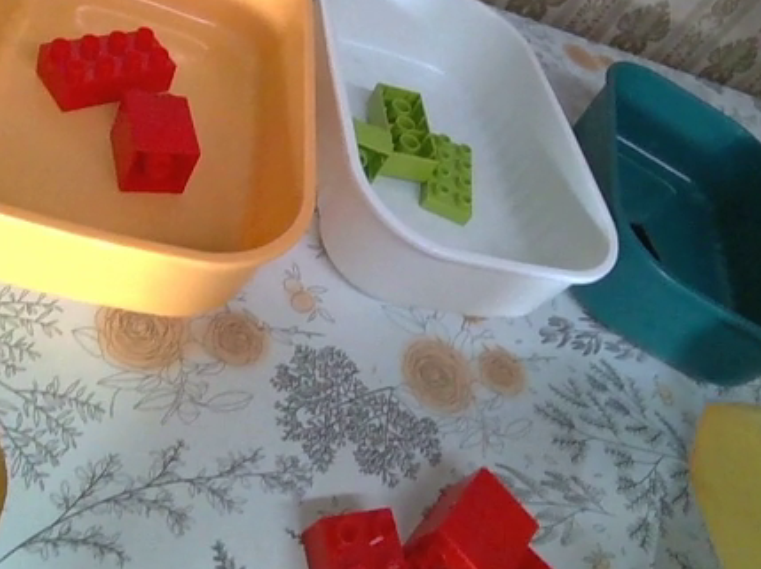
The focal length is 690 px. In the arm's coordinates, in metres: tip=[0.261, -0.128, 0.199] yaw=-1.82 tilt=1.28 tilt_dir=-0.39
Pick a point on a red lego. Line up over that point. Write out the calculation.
Red lego: pixel (355, 561)
Where the gripper would land: below the image
Offset right in the image ≈ 0.081 m
Offset up in the image ≈ 0.043 m
Image right, in the arm's axes = (cos(yaw), sin(yaw)) = (cos(-1.82), sin(-1.82)) = (-0.247, -0.969)
Image up, in the arm's axes = (-sin(yaw), cos(yaw)) = (0.969, -0.247)
Move = offset right × image right + offset up × image up = 0.081 × (-0.247, -0.969) + 0.043 × (0.969, -0.247) = (0.022, -0.089) m
New position = tip + move = (0.261, -0.128) + (0.022, -0.089) = (0.283, -0.217) m
Distance to move = √(0.022² + (-0.089)²) = 0.092 m
Lined up before moving (within 0.02 m)? 0.092 ≥ 0.02, so no
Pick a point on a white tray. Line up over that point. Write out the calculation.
White tray: pixel (541, 236)
Where the gripper would land: below the image
Offset right in the image ≈ 0.204 m
Offset up in the image ≈ 0.239 m
Image right, in the arm's axes = (cos(yaw), sin(yaw)) = (cos(-1.82), sin(-1.82)) = (-0.247, -0.969)
Image up, in the arm's axes = (-sin(yaw), cos(yaw)) = (0.969, -0.247)
Move = offset right × image right + offset up × image up = 0.204 × (-0.247, -0.969) + 0.239 × (0.969, -0.247) = (0.181, -0.257) m
New position = tip + move = (0.261, -0.128) + (0.181, -0.257) = (0.442, -0.385) m
Distance to move = √(0.181² + (-0.257)²) = 0.314 m
Lined up before moving (within 0.02 m)? 0.314 ≥ 0.02, so no
